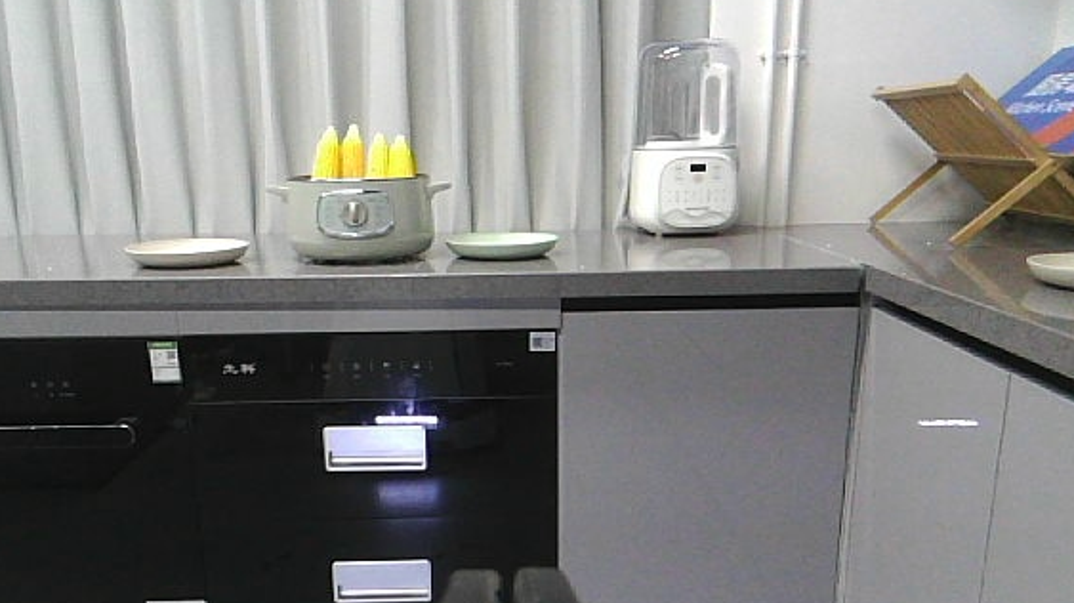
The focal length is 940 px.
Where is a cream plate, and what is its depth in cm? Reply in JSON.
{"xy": [498, 247], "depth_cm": 154.1}
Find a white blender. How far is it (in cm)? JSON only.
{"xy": [685, 155], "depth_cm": 179.5}
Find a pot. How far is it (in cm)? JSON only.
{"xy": [342, 218], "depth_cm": 148.0}
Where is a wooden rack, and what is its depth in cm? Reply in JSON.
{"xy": [973, 138], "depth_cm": 167.6}
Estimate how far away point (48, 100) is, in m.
1.961
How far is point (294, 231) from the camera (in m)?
1.546
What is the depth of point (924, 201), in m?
2.004
